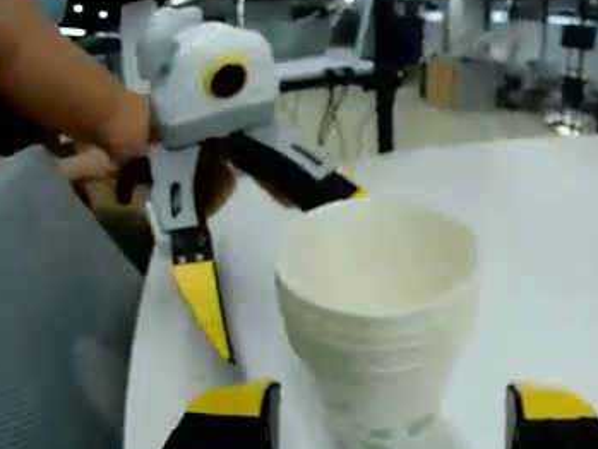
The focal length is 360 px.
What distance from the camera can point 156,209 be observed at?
0.191 meters

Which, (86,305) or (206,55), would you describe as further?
(86,305)

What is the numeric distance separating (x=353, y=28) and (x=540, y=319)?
51.2 cm

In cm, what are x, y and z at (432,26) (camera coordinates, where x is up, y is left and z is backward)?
(329.1, -201.5, -505.3)

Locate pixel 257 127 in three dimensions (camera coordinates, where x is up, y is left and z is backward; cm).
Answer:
(6.2, 2.9, -23.2)

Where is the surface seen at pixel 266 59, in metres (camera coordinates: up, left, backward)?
(0.094, 0.023, -0.194)

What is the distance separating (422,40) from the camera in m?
5.247

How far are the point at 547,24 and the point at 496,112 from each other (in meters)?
1.692

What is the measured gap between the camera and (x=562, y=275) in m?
0.248

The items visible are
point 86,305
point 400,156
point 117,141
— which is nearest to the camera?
point 117,141

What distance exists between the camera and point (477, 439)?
0.482 feet

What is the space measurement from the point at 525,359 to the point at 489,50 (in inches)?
233.91

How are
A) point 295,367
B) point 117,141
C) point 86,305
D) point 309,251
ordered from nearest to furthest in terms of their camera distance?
1. point 309,251
2. point 295,367
3. point 117,141
4. point 86,305

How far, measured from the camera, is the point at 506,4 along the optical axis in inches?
165.65

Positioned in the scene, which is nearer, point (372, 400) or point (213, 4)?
point (372, 400)

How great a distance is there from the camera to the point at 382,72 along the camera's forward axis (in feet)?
2.094

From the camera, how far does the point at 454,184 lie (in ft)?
1.458

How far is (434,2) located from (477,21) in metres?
0.797

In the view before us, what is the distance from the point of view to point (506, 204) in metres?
0.377

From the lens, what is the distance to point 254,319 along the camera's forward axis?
0.263 metres

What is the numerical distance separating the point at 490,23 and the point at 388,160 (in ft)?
18.624

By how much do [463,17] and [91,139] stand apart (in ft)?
20.091

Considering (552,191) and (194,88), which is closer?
(194,88)
